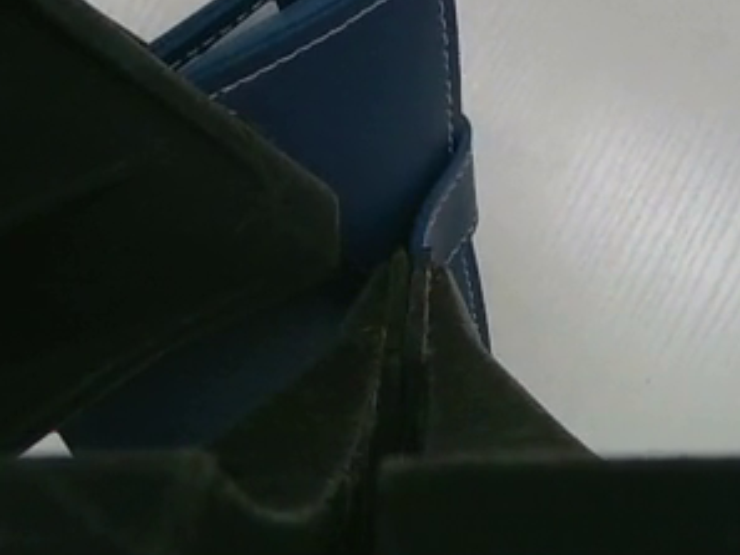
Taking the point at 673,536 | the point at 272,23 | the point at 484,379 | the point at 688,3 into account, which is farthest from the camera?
the point at 688,3

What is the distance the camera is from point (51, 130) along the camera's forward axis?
10.0 centimetres

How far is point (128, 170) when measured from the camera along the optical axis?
109 millimetres

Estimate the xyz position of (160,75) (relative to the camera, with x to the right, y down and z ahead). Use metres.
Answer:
(-0.022, -0.022, 0.106)

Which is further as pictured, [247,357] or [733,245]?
[733,245]

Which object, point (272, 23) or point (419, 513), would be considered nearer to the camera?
point (419, 513)

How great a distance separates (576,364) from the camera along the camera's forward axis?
0.378m

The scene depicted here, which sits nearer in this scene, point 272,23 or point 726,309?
point 272,23

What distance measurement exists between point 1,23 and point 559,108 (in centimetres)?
29.6

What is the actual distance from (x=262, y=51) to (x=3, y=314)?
45 millimetres

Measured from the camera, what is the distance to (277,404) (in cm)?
9.6

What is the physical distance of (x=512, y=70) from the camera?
1.191 feet

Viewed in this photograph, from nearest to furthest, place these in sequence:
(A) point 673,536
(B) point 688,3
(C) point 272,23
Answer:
(A) point 673,536 → (C) point 272,23 → (B) point 688,3

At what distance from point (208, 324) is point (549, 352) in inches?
10.59

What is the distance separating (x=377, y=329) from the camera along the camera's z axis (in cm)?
11.6

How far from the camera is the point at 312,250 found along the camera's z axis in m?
0.134

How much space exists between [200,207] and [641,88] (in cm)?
28.4

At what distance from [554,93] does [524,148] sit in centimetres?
2.4

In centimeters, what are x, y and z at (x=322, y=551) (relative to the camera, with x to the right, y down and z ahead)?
(-0.2, 1.4, 5.2)

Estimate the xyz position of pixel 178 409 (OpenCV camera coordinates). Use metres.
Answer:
(-0.027, 0.018, 0.146)

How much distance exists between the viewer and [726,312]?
14.83 inches

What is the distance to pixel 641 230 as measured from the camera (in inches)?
14.64

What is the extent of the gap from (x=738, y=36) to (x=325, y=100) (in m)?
0.281
